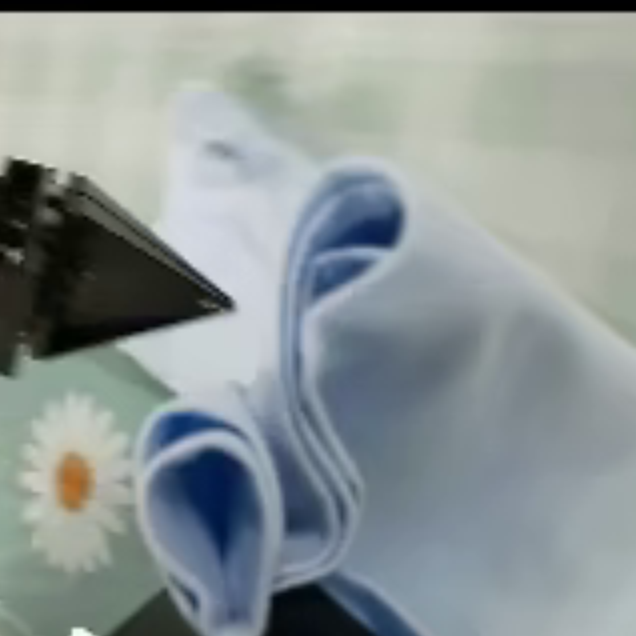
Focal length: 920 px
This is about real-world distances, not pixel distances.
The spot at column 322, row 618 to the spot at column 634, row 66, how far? ~33.0 centimetres
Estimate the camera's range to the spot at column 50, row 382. About 62.4 centimetres from the camera.
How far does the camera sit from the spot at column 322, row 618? Roughly 15.3 centimetres.
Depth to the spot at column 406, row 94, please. The spot at column 406, row 94 sits about 47.6 centimetres away.
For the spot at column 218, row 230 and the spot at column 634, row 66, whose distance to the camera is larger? That would be the spot at column 218, row 230.
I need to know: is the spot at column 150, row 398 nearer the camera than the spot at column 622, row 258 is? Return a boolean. False
